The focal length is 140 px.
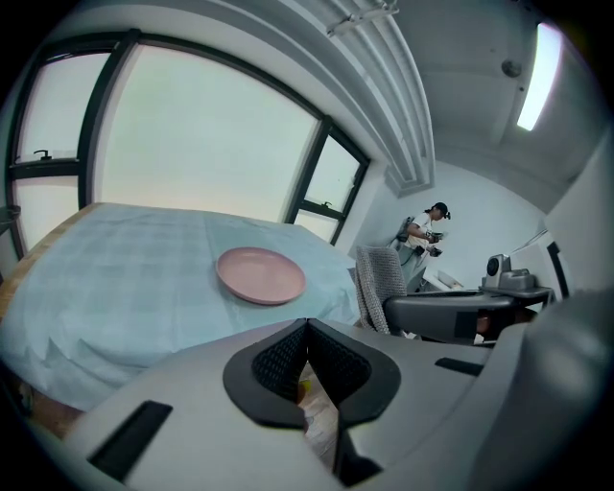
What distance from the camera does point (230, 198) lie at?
3.321ft

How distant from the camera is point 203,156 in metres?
0.758

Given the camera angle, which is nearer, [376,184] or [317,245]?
[317,245]

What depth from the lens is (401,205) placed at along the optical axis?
2.131 metres

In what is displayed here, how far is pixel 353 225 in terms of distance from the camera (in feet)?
5.921

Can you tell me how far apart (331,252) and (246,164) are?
893 millimetres

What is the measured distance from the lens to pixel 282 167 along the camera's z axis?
44.64 inches

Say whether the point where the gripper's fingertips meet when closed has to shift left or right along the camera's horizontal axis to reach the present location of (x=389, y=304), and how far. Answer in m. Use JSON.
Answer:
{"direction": "right", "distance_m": 0.063}

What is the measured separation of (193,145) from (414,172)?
2.536m

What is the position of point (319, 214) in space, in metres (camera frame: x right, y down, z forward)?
(0.143, -0.361, 1.562)

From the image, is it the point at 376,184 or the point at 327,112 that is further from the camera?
the point at 376,184

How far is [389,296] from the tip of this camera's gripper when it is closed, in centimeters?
6.7

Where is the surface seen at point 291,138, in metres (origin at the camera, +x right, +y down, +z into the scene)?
(-0.130, -0.906, 1.041)

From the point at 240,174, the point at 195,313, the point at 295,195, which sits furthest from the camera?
the point at 295,195

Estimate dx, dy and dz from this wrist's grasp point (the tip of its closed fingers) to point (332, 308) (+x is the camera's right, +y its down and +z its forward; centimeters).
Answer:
(7.0, 13.3, 30.9)

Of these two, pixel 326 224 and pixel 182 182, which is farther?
pixel 326 224

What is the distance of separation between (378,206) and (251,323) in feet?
6.531

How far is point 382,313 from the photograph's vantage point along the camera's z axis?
0.103 meters

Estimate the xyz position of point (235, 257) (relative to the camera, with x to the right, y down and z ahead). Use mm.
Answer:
(-216, 31, 415)

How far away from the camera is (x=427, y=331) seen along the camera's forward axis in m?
0.078

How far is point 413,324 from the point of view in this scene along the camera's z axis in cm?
8.9

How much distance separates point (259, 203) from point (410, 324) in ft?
4.138

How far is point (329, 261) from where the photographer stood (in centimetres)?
68.2

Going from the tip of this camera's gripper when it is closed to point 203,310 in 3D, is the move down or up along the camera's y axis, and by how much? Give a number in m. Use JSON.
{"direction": "down", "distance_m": 0.067}

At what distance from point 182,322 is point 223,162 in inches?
41.49

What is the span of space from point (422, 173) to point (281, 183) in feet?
6.331

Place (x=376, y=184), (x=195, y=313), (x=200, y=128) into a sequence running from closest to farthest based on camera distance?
(x=195, y=313) < (x=200, y=128) < (x=376, y=184)
